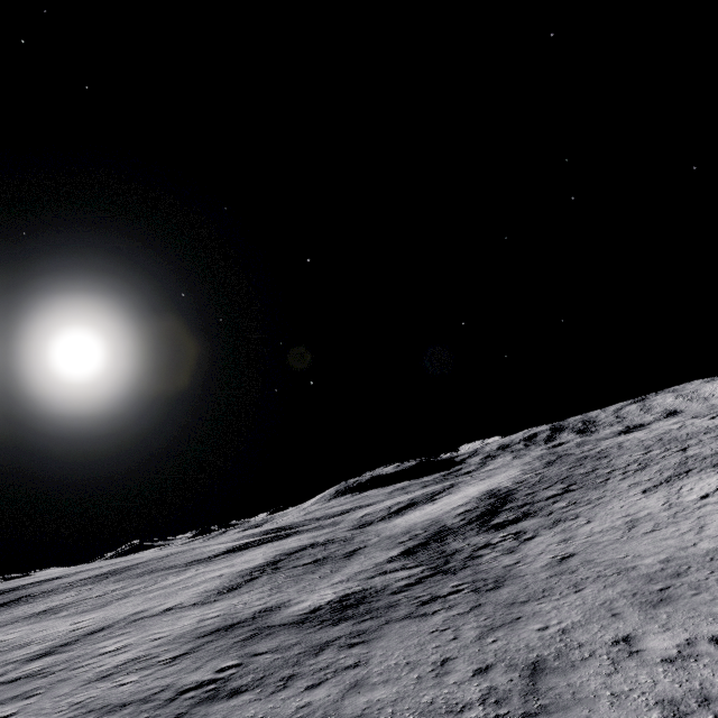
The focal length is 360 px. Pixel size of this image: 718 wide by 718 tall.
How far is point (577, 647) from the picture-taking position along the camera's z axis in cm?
821

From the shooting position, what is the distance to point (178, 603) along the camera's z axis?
73.9ft

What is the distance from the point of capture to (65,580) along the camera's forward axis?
53.8 metres

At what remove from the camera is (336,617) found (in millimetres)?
13727

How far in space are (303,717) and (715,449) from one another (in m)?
32.1

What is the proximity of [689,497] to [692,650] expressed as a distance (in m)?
15.3

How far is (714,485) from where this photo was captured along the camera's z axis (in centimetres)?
1905

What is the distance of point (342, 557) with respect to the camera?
26125 millimetres

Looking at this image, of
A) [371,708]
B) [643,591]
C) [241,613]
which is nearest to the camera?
[371,708]

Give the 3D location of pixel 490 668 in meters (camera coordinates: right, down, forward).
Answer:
(2.98, 7.00, 8.12)

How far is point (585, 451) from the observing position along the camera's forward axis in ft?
147

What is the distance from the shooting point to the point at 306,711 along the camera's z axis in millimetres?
7883

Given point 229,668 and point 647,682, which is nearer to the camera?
point 647,682

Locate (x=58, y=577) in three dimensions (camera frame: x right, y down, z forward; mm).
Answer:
(-49712, 36146, 59469)

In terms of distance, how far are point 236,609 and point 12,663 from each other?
1112 centimetres

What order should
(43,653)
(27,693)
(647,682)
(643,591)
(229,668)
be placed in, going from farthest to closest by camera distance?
(43,653), (27,693), (229,668), (643,591), (647,682)

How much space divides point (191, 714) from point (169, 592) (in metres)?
22.7

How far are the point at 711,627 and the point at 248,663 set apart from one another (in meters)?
12.0

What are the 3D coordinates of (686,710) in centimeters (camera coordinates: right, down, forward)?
(521, 561, 572)

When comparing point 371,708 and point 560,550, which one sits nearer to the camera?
point 371,708

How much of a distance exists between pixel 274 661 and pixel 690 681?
10106 millimetres

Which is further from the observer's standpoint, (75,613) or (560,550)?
(75,613)

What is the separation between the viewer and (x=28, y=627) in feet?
90.8
